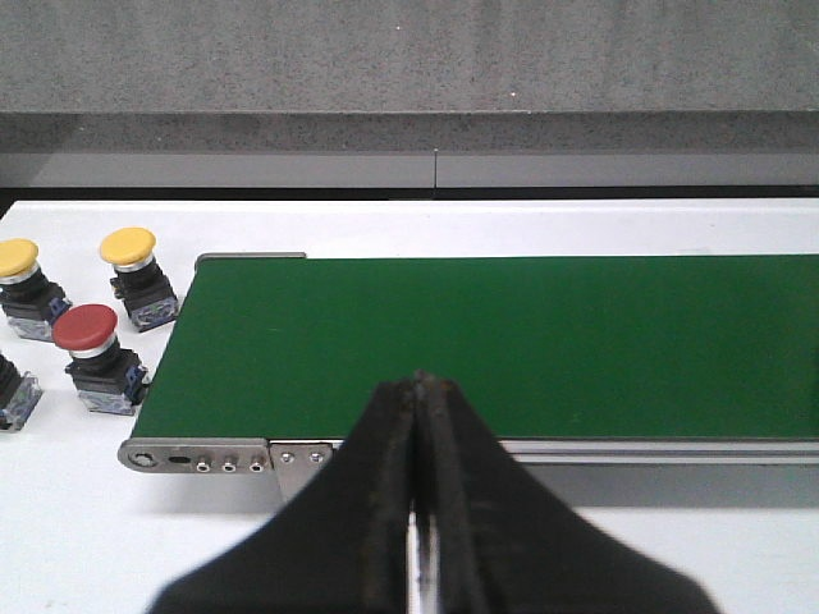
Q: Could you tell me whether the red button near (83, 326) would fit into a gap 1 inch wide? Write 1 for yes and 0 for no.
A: 0
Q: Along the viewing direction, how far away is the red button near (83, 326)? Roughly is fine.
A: ~39 centimeters
